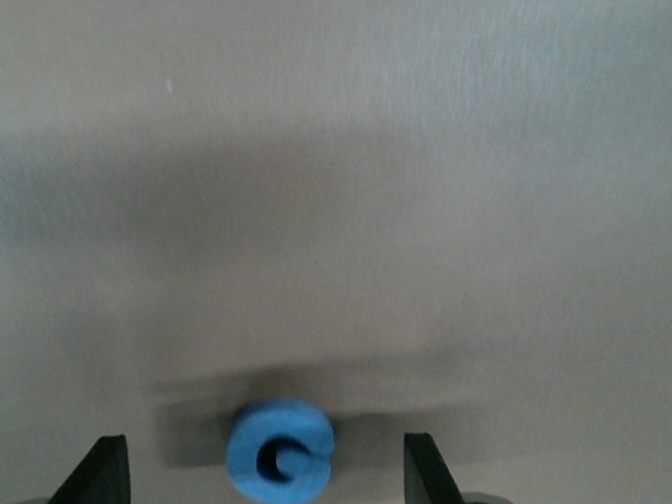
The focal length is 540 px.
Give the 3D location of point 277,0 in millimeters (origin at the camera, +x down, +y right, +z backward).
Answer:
(-63, -15, -134)

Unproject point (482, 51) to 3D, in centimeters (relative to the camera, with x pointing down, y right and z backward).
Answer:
(-5.1, 3.7, -14.0)

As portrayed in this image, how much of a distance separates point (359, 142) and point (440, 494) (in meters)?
0.087

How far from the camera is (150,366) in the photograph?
0.152 metres

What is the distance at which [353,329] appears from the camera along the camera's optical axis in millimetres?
154

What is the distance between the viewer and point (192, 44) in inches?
5.31

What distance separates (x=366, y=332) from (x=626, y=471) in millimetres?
92

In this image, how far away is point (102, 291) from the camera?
5.79 inches

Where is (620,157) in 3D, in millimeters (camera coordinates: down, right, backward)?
(-25, 75, -148)

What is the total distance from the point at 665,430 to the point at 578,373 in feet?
0.111

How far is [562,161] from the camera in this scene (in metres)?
0.147

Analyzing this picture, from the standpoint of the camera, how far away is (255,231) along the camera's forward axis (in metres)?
0.146

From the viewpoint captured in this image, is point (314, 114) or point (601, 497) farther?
point (601, 497)

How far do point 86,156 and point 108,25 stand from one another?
3.4 cm

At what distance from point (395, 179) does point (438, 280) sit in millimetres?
31

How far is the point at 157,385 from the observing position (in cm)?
15.4

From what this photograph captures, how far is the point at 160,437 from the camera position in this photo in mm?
157

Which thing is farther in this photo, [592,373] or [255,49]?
[592,373]

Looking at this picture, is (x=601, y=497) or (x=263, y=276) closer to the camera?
(x=263, y=276)

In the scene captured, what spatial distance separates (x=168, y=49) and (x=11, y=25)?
0.040 meters

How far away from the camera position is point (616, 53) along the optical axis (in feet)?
0.466
